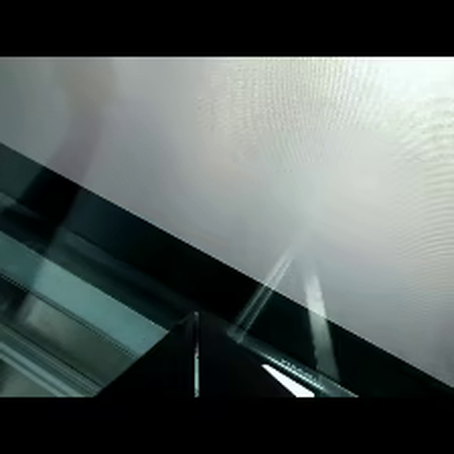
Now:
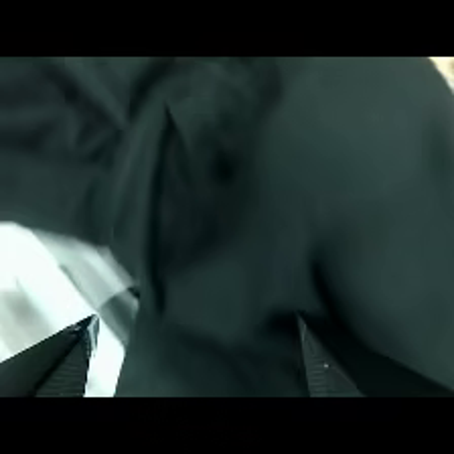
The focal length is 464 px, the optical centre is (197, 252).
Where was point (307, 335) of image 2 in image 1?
on the gripper
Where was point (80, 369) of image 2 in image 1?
on the gripper
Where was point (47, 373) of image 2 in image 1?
on the gripper
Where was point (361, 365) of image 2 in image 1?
on the gripper
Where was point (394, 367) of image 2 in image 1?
on the gripper
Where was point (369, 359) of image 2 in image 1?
on the gripper
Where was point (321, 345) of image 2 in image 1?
on the gripper
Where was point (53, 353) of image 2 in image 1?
on the gripper
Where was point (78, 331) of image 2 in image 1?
on the gripper
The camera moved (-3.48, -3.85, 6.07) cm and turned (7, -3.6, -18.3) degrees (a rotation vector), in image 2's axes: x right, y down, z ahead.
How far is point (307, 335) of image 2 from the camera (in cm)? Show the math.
Match in image 1: it moves with the camera, so can't triangulate
Depth ≈ 17.9 cm
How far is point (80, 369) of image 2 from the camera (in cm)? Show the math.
Match in image 1: it moves with the camera, so can't triangulate
Depth ≈ 17.4 cm
